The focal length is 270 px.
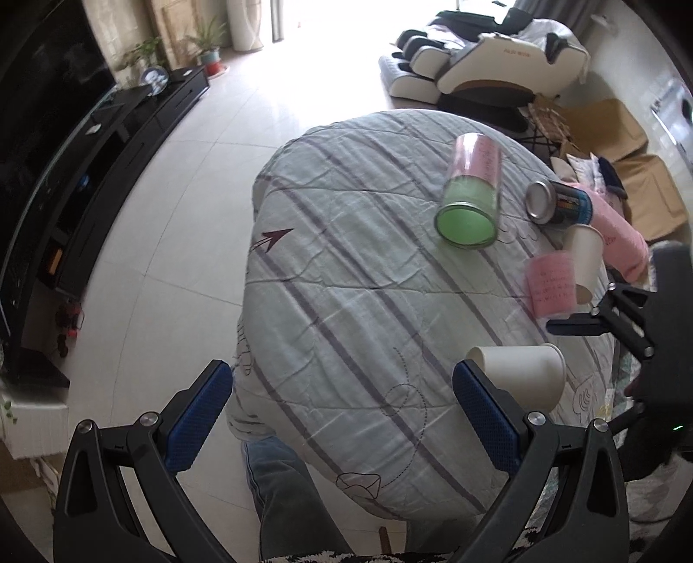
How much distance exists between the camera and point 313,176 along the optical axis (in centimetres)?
26.8

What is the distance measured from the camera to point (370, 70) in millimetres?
1455

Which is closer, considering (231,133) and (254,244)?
(254,244)

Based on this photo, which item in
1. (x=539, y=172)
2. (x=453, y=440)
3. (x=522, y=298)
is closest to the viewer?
(x=453, y=440)

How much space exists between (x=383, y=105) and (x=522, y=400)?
5.387 ft

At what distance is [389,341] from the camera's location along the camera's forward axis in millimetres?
222

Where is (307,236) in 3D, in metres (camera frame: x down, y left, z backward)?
(-0.045, 0.031, -0.245)

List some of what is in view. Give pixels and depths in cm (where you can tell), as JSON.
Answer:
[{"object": "pink towel", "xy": [620, 234]}, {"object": "white paper cup", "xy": [522, 373], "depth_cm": 16.9}, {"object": "dark can", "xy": [559, 202], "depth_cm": 23.5}, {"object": "green-and-pink clear tumbler", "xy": [470, 195]}, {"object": "pink cup", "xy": [550, 286], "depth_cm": 21.3}, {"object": "striped cloth-covered table", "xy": [347, 303], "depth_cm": 22.9}]

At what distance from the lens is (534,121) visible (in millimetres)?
1048

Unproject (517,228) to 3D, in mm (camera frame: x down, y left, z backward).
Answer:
(-71, -223, -278)

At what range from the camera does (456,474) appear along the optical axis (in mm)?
187

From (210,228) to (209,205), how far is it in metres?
0.124

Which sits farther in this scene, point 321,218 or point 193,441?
point 321,218

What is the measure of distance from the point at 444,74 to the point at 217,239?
4.865 feet

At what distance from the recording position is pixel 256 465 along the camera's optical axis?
1.690 ft

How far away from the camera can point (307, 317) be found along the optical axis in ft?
0.729

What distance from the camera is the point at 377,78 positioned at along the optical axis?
1.423 meters

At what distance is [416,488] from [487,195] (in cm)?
27.7
